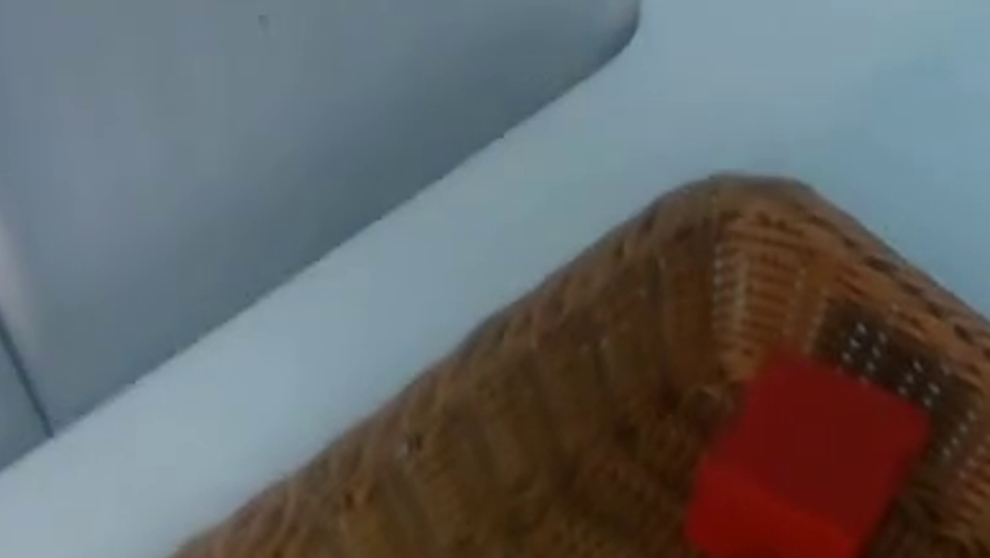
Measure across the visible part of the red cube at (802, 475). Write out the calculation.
Actual size ≈ 4.7 cm
Endpoints: (726, 433), (878, 518)
Apparent size = √((878 − 726)² + (518 − 433)²) = 174 px
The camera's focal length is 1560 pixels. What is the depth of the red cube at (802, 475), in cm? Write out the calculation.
Distance = focal length × actual size / apparent size = 1560 × 4.7 / 174 = 42.1 cm
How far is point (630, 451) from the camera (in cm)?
48.5
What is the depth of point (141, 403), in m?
0.498
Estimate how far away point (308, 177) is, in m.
0.549
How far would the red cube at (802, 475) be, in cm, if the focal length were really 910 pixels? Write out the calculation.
Distance = focal length × actual size / apparent size = 910 × 4.7 / 174 = 24.6 cm
